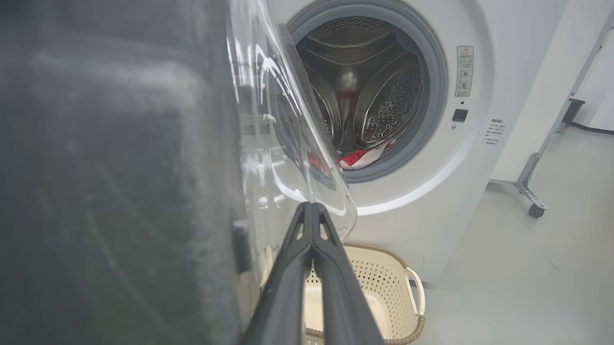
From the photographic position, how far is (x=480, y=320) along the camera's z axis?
0.545m

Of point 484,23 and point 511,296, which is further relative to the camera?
point 511,296

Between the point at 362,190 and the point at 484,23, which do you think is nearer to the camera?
the point at 484,23

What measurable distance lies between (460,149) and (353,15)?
0.962 ft

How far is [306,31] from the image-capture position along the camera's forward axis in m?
0.353

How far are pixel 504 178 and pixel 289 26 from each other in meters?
1.145

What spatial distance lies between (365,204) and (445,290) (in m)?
0.342

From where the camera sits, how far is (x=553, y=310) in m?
0.580

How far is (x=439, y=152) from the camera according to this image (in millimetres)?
438

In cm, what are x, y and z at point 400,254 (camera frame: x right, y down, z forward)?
(22.2, 17.6, 57.6)

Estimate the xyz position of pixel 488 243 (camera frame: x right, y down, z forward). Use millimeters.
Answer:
(593, 201, 767)

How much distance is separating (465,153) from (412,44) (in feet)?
0.683

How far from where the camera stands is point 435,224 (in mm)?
511

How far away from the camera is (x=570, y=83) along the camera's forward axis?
854 millimetres

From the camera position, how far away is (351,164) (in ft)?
1.620

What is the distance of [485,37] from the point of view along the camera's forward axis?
0.330 metres

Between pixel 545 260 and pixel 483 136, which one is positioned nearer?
pixel 483 136

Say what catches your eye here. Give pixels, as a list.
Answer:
- perforated steel drum [384,96]
